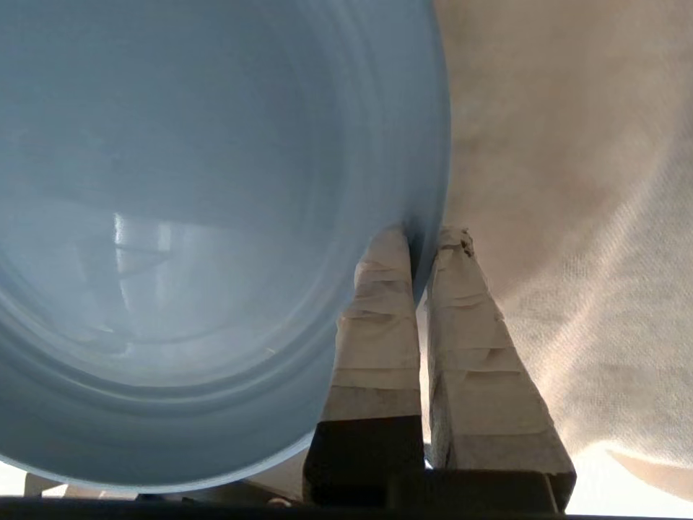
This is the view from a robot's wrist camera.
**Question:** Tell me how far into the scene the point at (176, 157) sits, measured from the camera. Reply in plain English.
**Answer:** From the lens, the point at (176, 157) is about 185 millimeters away.

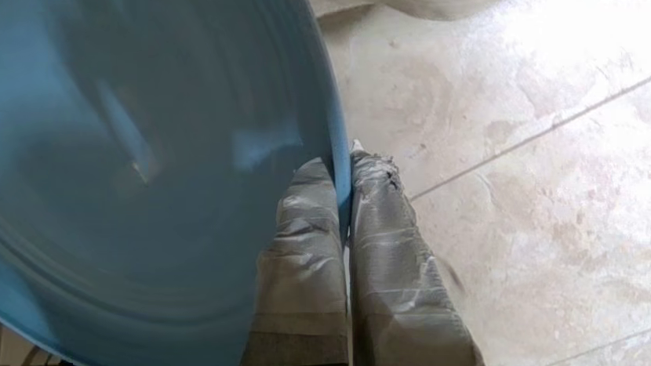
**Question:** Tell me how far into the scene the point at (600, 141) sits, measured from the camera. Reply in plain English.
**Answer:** From the lens, the point at (600, 141) is about 641 millimeters away.

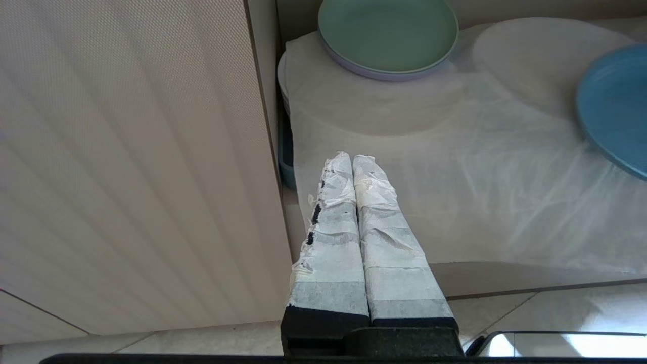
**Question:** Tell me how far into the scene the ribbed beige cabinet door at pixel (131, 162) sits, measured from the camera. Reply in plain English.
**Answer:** From the lens, the ribbed beige cabinet door at pixel (131, 162) is about 288 millimeters away.

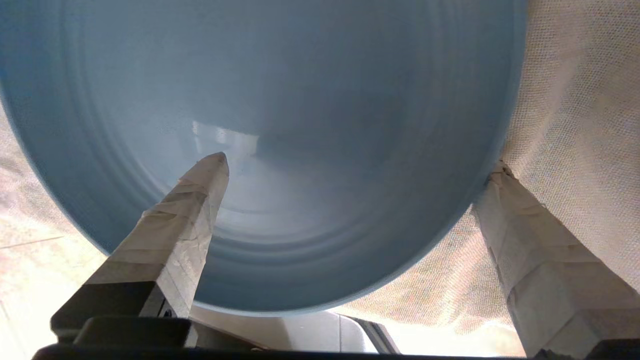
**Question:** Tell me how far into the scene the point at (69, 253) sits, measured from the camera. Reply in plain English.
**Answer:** From the lens, the point at (69, 253) is about 812 millimeters away.

